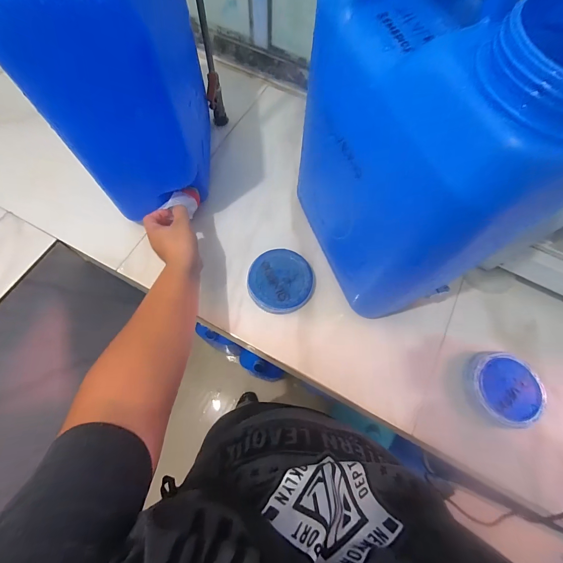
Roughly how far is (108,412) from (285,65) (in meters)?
0.80

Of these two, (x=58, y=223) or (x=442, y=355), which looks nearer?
(x=442, y=355)

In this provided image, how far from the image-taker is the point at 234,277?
56.1cm

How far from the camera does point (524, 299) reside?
543 millimetres

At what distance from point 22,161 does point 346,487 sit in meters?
1.13

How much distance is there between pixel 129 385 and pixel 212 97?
57.9cm

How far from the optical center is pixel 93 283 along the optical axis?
706 millimetres

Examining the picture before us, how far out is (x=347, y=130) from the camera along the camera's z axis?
0.33m

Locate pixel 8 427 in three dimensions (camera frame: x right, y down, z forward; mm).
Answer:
(-650, 348, 700)

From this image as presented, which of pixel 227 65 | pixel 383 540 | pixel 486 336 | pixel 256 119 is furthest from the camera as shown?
pixel 227 65

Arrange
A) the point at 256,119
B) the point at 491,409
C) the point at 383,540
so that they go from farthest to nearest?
the point at 256,119
the point at 491,409
the point at 383,540

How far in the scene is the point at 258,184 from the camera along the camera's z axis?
0.65m

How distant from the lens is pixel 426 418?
490 millimetres

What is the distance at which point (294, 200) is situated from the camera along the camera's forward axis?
62.9 cm

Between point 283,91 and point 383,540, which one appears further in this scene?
point 283,91

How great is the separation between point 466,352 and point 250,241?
44.3 cm

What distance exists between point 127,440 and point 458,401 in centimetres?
50.1

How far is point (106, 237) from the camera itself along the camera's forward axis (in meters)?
1.13

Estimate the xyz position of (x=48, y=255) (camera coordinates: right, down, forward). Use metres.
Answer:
(-0.454, -0.051, 0.572)

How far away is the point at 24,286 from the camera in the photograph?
1.846ft

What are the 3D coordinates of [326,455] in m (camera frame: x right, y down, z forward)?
(0.051, 0.198, 0.333)

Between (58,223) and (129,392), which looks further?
(58,223)

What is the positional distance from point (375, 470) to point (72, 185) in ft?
3.84
